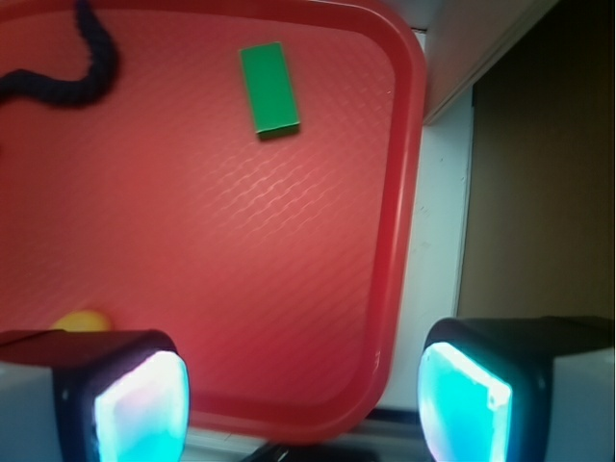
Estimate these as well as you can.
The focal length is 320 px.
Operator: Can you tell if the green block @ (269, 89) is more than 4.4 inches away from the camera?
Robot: yes
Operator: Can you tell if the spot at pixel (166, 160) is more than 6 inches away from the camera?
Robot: yes
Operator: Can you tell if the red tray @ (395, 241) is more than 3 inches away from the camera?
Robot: yes
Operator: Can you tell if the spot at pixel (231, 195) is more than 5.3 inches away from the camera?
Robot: yes
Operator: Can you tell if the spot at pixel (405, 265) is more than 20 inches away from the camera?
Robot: no
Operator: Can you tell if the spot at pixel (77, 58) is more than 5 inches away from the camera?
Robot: yes
